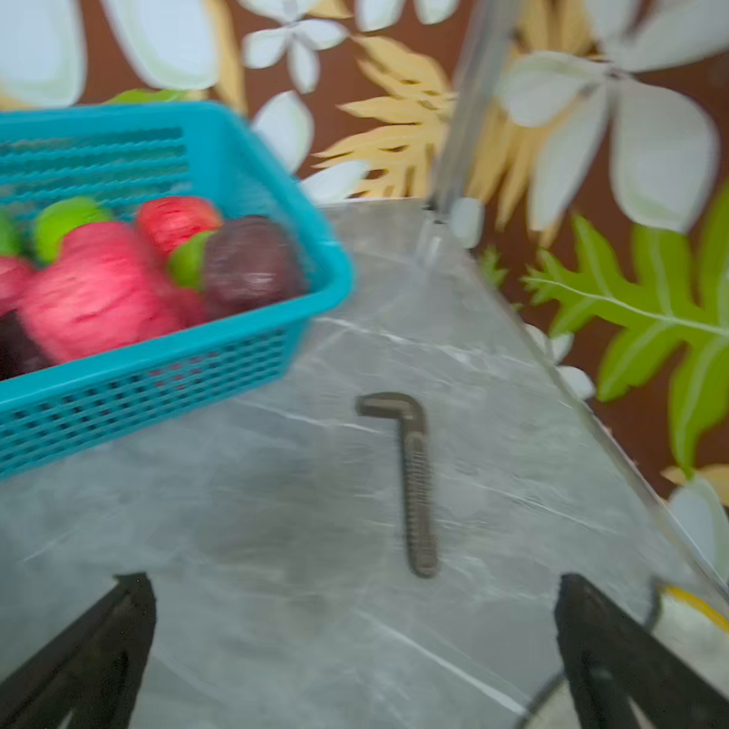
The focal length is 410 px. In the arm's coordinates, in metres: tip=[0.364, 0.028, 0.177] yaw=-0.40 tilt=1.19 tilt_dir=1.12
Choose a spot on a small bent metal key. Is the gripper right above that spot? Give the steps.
Small bent metal key: pixel (414, 480)
Spot straight below the gripper: (310, 681)
Error right in the picture ~ 0.062 m
Error up in the picture ~ 0.105 m
Picture right, in the arm's axes = (cos(yaw), sin(yaw)) = (cos(-0.40), sin(-0.40)) = (0.921, -0.389)
Picture up, in the arm's axes = (-sin(yaw), cos(yaw)) = (0.389, 0.921)
Move = error right * picture right + error up * picture up = 0.062 * (0.921, -0.389) + 0.105 * (0.389, 0.921) = (0.098, 0.073) m
Target = tip + move = (0.364, 0.028) + (0.098, 0.073) = (0.462, 0.101) m
Distance to move = sqrt(0.098**2 + 0.073**2) = 0.122 m
Lined up (within 0.02 m)? 0.122 >= 0.02, so no
